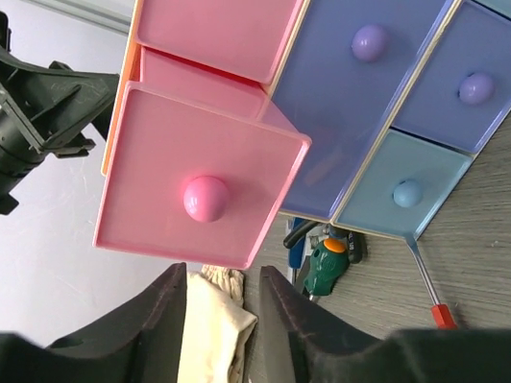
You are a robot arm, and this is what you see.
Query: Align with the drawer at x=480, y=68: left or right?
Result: right
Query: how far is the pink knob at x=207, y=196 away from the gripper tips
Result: 3.1 cm
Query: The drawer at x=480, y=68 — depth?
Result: 22.2 cm
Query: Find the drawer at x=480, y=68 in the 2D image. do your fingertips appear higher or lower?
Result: lower
